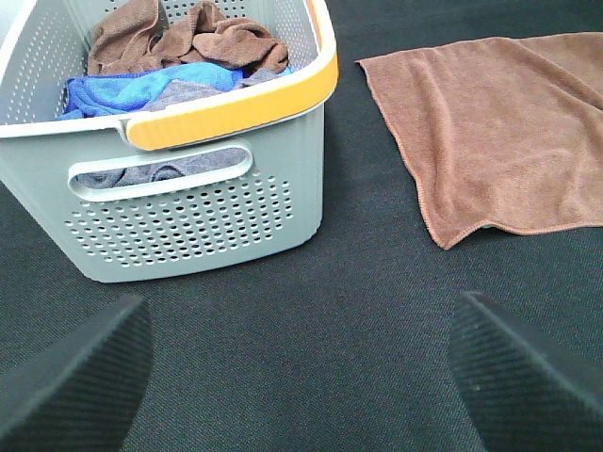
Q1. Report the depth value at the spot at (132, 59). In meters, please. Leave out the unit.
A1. 0.558

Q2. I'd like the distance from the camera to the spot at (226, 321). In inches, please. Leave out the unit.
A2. 15.7

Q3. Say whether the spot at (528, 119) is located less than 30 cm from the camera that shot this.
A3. no

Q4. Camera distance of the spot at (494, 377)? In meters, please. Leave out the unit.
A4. 0.099

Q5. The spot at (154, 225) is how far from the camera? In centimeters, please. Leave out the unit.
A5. 36.3

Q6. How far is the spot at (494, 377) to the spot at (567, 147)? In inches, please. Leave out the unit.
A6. 18.9

